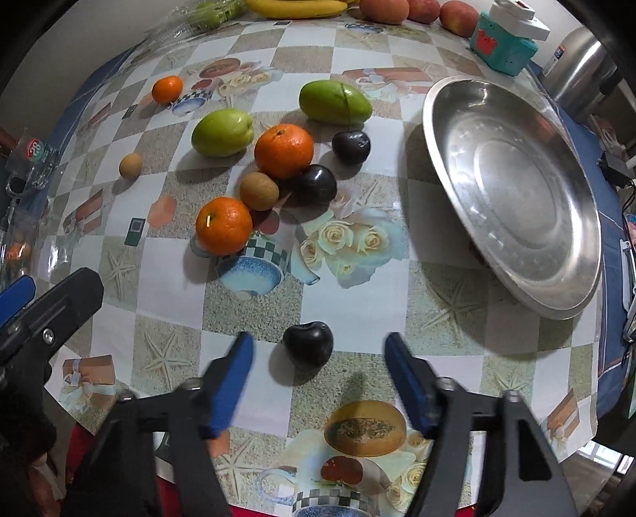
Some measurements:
**Question:** How wide does the lone dark cherry near column 307, row 344 measure? Tell me briefly.
**Answer:** It's about 26mm across.

**Question:** Pick the farther one: the steel plate near column 513, row 191 or the lone dark cherry near column 307, row 344. Tell me briefly.
**Answer:** I'd go with the steel plate.

**Question:** Along the viewing direction, how far away is the brown longan near column 258, row 191? Tell me briefly.
**Answer:** The depth is 138mm.

